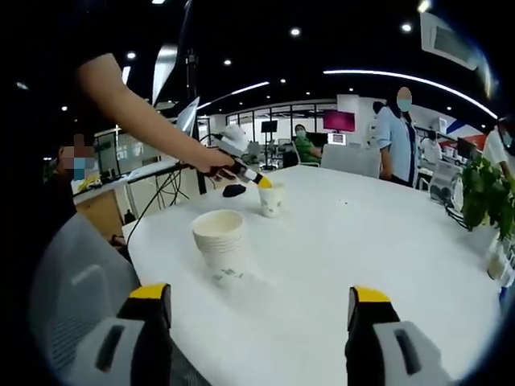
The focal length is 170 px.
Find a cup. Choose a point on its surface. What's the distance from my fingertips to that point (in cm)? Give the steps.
Where the fingertips would meet: at (272, 274), depth ≈ 12.8 cm
Cup: at (270, 196), depth ≈ 43.9 cm
Ahead = object depth − fingertip depth = 43.9 − 12.8 = 31.1 cm
Right of the fingertips ≈ 2.0 cm
Down from the fingertips ≈ -7.8 cm
Distance = √(ahead² + right² + down²) = √(31.1² + 2.0² + (-7.8)²) = 32.1 cm
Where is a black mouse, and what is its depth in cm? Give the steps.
Pixel: (231, 190)
Edge pixels: (223, 190), (245, 190)
Size in the image = 245 − 223 = 22 px
Physical size ≈ 8.6 cm
Depth = focal length × physical size ÷ size in the image = 170 × 8.6 ÷ 22 = 66.5 cm
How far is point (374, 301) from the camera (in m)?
0.069
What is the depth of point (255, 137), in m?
5.352
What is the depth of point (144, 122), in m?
0.261
